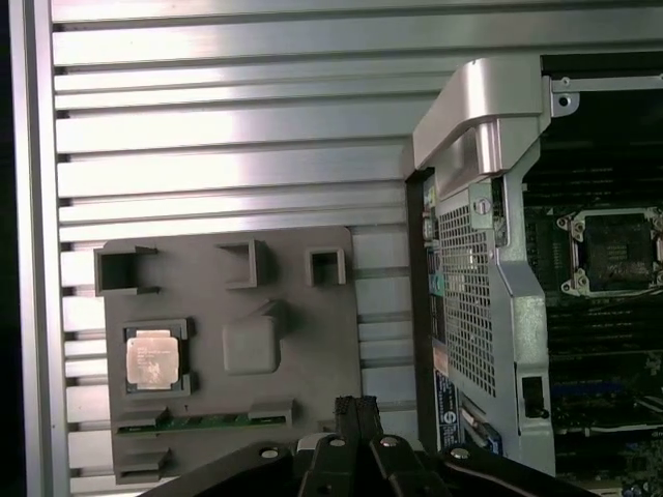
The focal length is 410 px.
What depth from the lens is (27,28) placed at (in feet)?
1.208

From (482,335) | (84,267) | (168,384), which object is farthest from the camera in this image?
(84,267)

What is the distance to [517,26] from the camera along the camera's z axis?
37.2 centimetres

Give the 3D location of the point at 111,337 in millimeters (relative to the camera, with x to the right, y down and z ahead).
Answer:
(-190, 72, 354)

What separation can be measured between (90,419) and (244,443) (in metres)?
0.139

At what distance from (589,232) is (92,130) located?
44.7 cm

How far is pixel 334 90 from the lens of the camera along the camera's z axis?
370 millimetres

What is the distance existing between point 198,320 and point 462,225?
0.233 m

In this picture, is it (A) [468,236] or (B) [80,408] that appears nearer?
(A) [468,236]

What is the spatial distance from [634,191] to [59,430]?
1.786 ft

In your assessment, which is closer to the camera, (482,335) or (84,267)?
(482,335)

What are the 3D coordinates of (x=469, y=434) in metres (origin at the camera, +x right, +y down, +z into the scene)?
(0.108, 0.140, 0.315)

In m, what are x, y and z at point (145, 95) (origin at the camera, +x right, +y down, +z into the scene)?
(-0.167, -0.143, 0.368)

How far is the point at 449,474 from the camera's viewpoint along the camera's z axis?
10.6 centimetres

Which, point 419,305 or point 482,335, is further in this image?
point 419,305

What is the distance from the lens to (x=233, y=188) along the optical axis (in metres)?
0.367

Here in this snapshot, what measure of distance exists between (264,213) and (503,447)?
0.255 metres

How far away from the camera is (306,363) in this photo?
0.358m

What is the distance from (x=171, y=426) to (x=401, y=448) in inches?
11.23

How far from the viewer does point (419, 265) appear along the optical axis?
35.0cm

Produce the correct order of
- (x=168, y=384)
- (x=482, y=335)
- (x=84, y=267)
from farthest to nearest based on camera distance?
(x=84, y=267) → (x=168, y=384) → (x=482, y=335)

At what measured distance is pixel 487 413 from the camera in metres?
0.235

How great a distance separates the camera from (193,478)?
9.4cm
